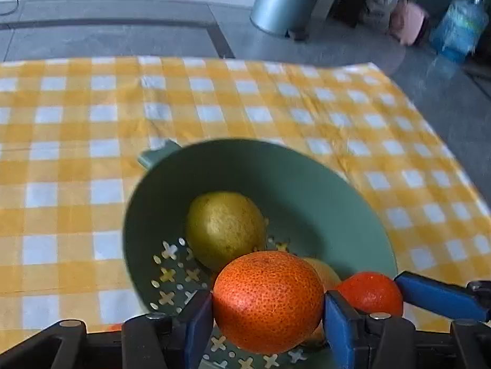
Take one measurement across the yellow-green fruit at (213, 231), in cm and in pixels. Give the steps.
Actual size: about 6.2 cm
Endpoints: (187, 245), (259, 208)
Size in the image = sqrt((259 - 187)^2 + (245 - 208)^2) = 81 px
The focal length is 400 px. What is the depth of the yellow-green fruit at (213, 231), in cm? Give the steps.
Distance from the camera = focal length * actual size / size in the image = 400 * 6.2 / 81 = 30.6 cm
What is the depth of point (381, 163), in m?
0.497
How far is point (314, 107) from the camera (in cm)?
52.9
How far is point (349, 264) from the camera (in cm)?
32.5
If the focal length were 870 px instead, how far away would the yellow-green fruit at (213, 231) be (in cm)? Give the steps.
Distance from the camera = focal length * actual size / size in the image = 870 * 6.2 / 81 = 66.6 cm
